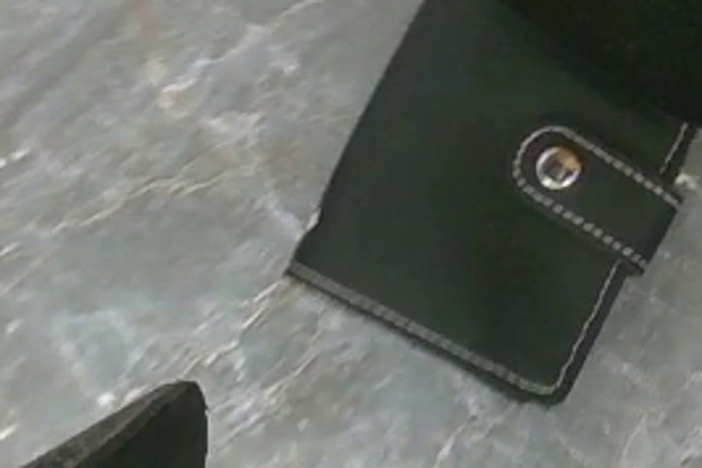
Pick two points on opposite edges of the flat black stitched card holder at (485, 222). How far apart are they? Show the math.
Real size ~ 7.9 cm
Opposite edges: (362, 116), (641, 268)
Apparent size = sqrt((641 - 362)**2 + (268 - 116)**2) = 318 px
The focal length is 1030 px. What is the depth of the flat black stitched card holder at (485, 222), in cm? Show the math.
Depth = focal length * real size / apparent size = 1030 * 7.9 / 318 = 25.6 cm
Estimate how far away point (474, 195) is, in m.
0.249
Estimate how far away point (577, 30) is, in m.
0.227
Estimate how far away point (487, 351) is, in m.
0.246
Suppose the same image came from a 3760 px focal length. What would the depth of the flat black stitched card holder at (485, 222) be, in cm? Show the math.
Depth = focal length * real size / apparent size = 3760 * 7.9 / 318 = 93.4 cm
